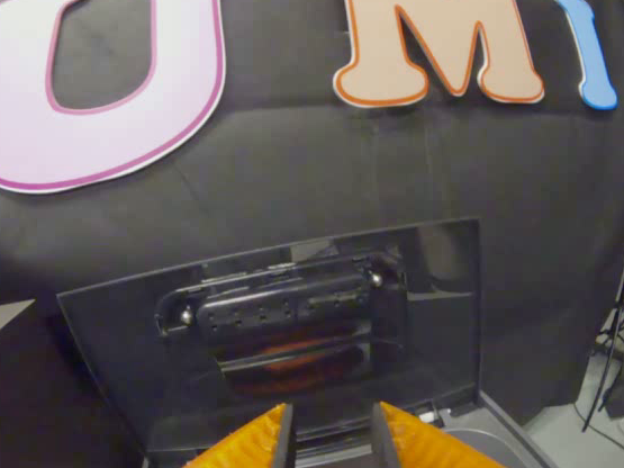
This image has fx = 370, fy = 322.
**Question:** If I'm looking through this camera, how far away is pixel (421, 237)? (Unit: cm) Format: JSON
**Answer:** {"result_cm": 33.4}

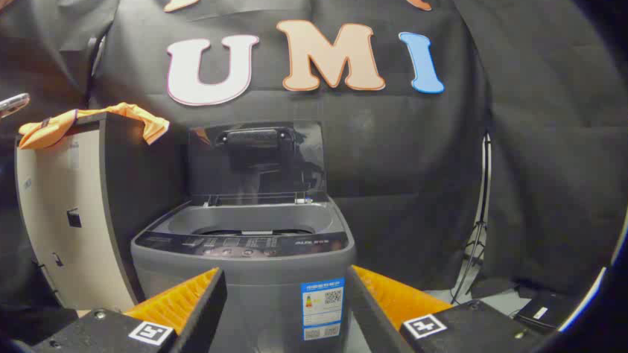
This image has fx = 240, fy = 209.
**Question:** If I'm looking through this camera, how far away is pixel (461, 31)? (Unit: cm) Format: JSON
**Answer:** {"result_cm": 85.2}

